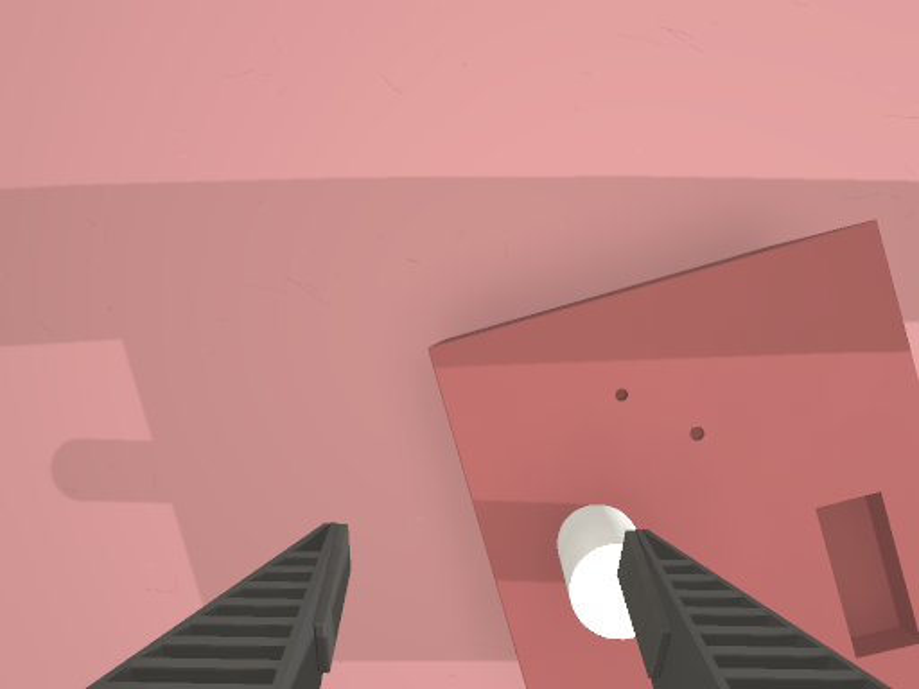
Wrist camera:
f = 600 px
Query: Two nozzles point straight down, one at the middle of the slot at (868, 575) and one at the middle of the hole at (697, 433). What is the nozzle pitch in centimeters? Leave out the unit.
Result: 7.8
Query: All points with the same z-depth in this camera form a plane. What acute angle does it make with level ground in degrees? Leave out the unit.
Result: 5
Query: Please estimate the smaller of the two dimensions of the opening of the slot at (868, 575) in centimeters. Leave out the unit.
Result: 2.3
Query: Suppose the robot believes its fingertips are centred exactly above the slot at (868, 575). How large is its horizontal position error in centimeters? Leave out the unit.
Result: 13.8
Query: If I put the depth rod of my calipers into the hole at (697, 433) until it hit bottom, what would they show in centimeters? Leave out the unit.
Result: 0.3
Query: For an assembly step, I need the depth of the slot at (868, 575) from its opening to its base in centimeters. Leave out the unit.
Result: 1.1
